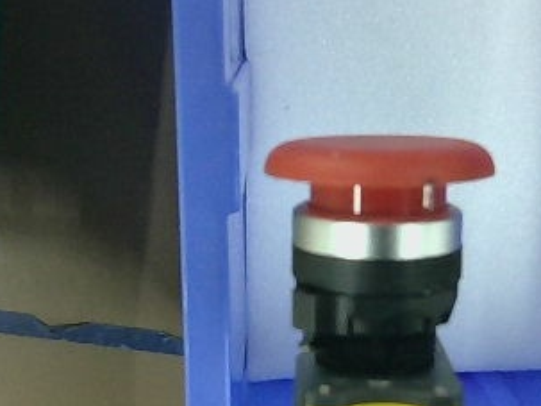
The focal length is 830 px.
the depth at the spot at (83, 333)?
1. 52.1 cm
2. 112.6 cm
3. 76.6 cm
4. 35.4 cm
4. 35.4 cm

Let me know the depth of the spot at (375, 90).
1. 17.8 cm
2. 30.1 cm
2. 30.1 cm

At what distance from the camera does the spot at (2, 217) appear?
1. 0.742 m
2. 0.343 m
2. 0.343 m

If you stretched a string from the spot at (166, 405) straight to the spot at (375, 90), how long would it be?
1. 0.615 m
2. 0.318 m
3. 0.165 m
3. 0.165 m

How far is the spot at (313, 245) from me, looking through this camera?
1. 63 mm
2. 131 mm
2. 131 mm

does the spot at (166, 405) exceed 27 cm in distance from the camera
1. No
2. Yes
2. Yes

